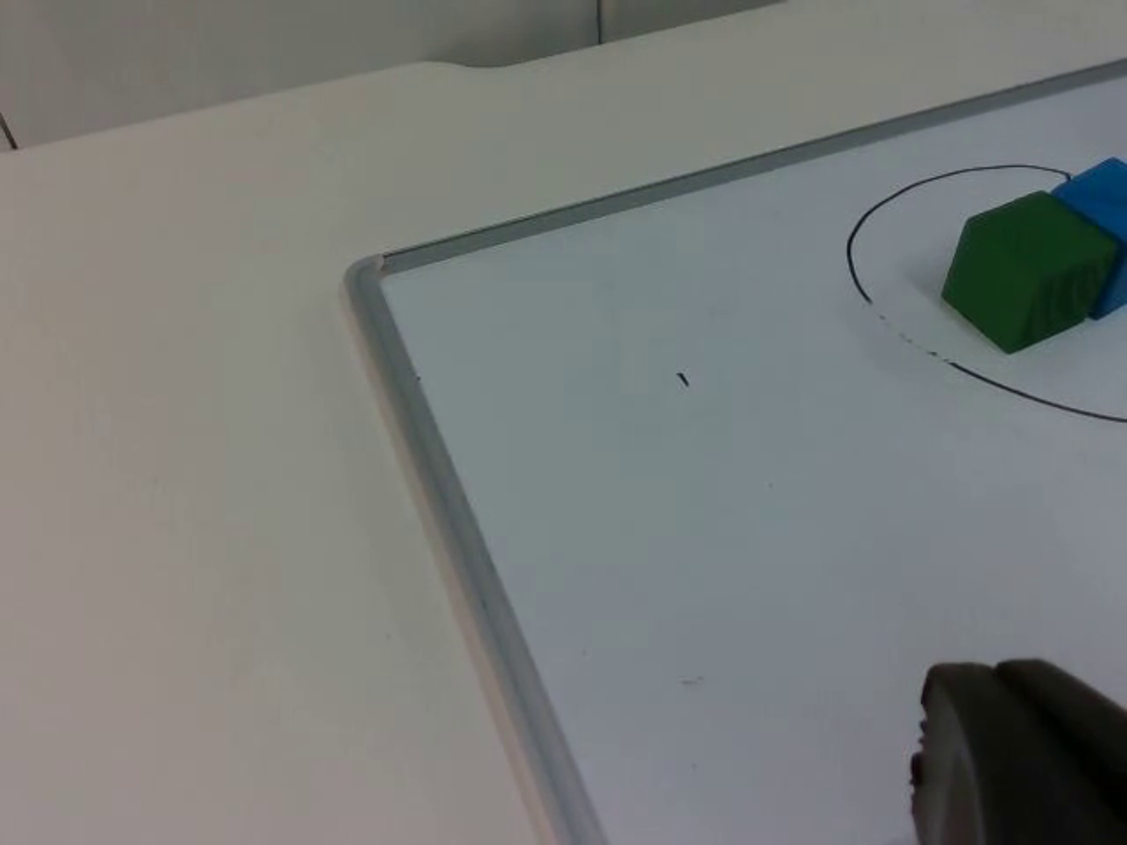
the green cube @ (1031, 268) width (real) = 73 millimeters.
